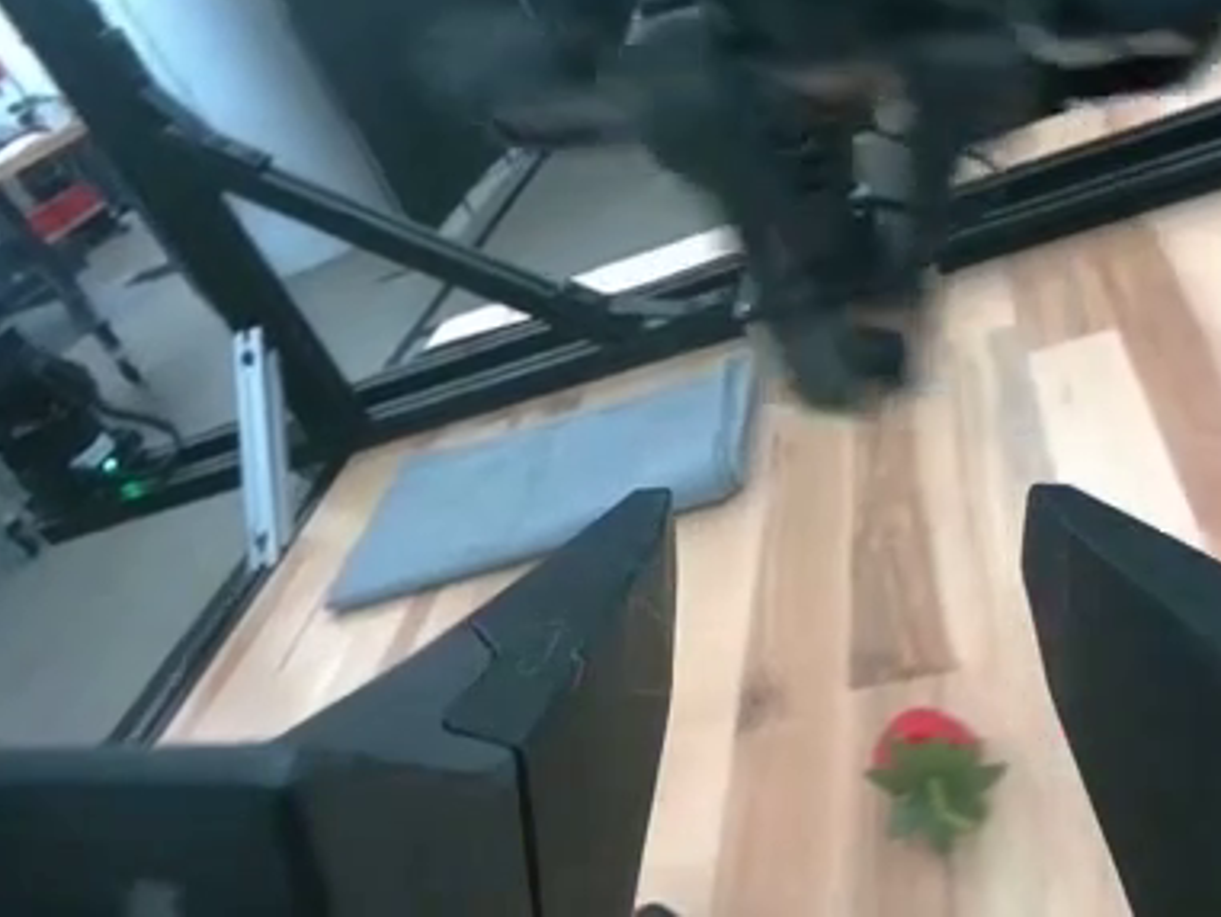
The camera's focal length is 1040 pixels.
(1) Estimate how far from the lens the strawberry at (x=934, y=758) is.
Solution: 30.2 cm
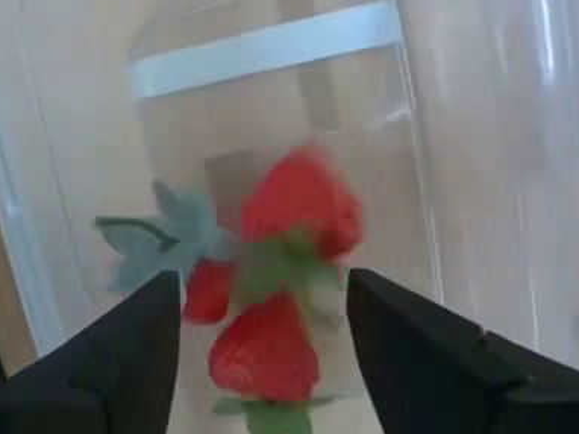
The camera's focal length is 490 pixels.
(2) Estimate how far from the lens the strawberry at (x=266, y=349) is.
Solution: 13.6 cm
